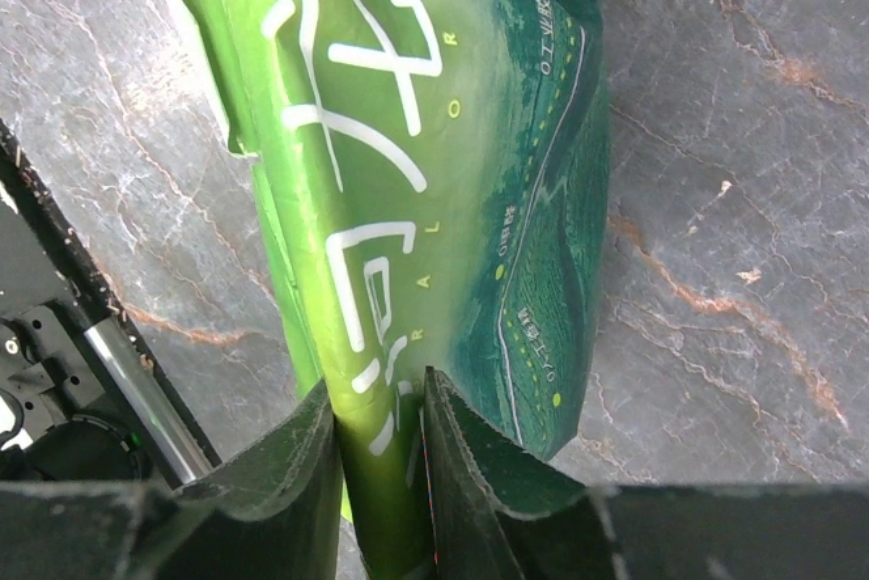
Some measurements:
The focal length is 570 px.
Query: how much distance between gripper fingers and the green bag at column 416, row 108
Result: Approximately 6.9 centimetres
